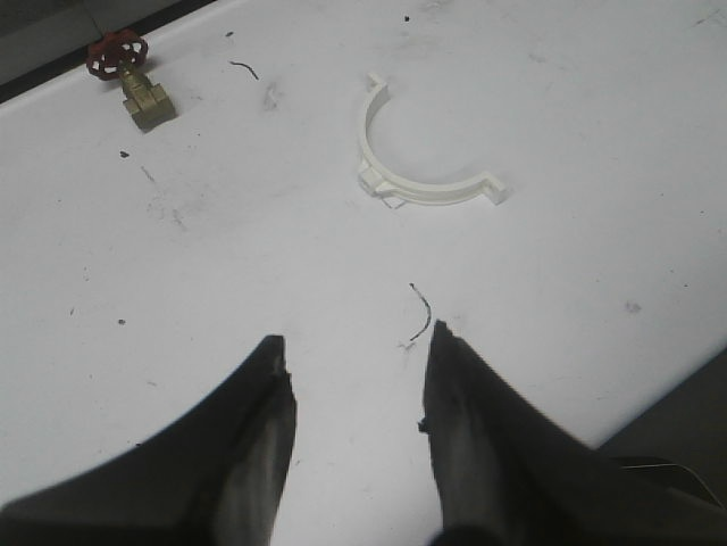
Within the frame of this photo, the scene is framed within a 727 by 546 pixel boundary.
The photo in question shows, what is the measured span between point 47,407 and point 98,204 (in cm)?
15.4

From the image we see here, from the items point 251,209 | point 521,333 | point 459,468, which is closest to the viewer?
point 459,468

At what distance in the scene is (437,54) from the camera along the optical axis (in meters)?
0.48

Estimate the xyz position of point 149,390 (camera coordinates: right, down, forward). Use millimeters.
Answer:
(-142, 94, 369)

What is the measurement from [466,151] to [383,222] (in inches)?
3.53

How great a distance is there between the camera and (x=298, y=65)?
485 millimetres

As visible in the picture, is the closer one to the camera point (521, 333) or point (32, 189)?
point (521, 333)

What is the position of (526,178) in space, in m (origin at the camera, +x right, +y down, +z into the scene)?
(0.123, -0.053, 0.425)

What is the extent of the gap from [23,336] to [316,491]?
23.2 cm

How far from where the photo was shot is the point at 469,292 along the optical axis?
0.39 meters

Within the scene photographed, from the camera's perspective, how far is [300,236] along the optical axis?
0.41 metres

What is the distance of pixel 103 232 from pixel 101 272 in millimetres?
33

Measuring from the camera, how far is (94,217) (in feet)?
1.41

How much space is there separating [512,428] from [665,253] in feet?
1.19

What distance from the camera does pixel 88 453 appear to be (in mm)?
354

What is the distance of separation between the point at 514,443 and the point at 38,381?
15.26 inches

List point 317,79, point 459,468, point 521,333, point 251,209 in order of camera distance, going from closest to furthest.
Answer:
point 459,468
point 521,333
point 251,209
point 317,79

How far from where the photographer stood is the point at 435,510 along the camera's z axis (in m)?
0.33

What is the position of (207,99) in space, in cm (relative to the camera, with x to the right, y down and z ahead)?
(-13.3, -12.5, 47.4)

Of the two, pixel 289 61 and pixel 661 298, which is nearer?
pixel 661 298

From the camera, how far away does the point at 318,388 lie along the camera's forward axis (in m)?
0.36

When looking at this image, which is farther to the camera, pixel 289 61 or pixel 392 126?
pixel 289 61

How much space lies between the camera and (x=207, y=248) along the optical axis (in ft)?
1.36
